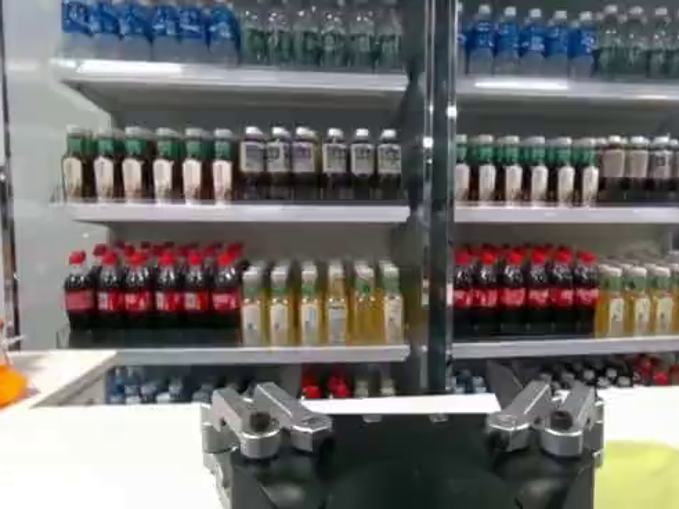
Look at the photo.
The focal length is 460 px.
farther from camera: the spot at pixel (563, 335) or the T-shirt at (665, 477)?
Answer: the spot at pixel (563, 335)
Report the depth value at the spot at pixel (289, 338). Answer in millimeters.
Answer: roughly 1173 millimeters
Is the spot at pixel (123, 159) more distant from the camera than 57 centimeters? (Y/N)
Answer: Y
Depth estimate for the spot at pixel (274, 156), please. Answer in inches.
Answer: roughly 47 inches
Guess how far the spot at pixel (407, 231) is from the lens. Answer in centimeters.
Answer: roughly 121 centimeters
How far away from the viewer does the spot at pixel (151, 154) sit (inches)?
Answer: roughly 47 inches
